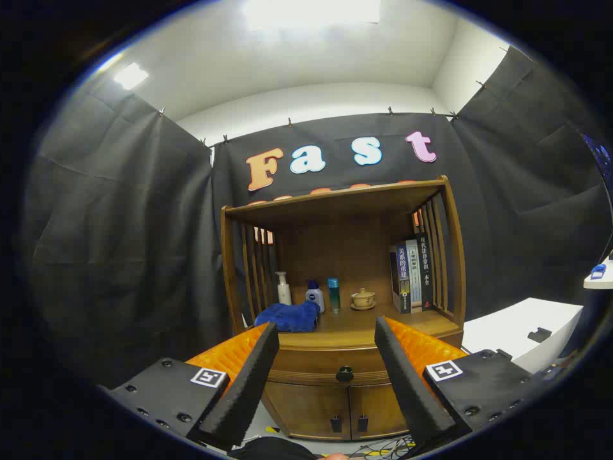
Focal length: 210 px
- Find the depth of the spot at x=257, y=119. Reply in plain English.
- Its depth is about 2.30 metres.
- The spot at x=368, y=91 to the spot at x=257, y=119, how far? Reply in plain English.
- About 1.51 metres apart.
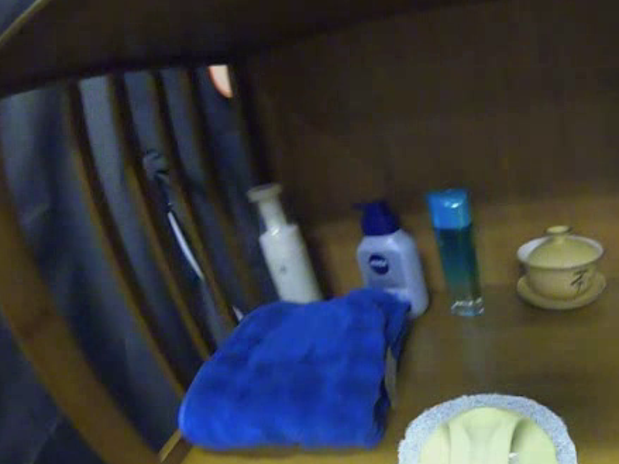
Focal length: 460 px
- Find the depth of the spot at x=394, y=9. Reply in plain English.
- Its depth is about 0.44 metres.
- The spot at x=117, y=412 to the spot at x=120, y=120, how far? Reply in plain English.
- About 0.27 metres apart.
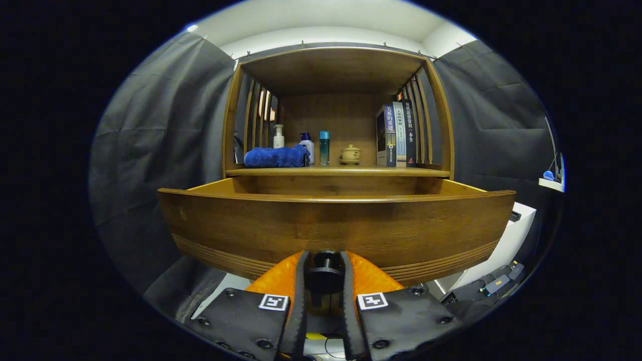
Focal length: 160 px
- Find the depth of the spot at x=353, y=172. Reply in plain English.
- Its depth is about 0.33 metres.
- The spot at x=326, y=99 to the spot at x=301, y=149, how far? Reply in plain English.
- About 0.40 metres apart.
